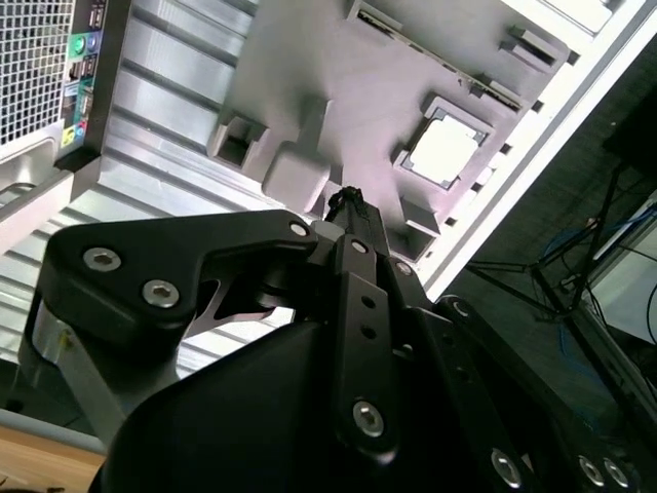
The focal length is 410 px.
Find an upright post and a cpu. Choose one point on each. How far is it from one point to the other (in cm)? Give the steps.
Upright post: pixel (298, 175), depth ≈ 20.6 cm
Cpu: pixel (443, 151), depth ≈ 32.4 cm
Offset in the image plane ≈ 11.5 cm
Depth offset = 32.4 - 20.6 = 11.8 cm
Total distance = √(offset in the image plane² + depth offset²) = √(11.5² + 11.8²) = 16.5 cm
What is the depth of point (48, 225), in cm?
40.0
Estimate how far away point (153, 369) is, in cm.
7.5
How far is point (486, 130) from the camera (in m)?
0.318
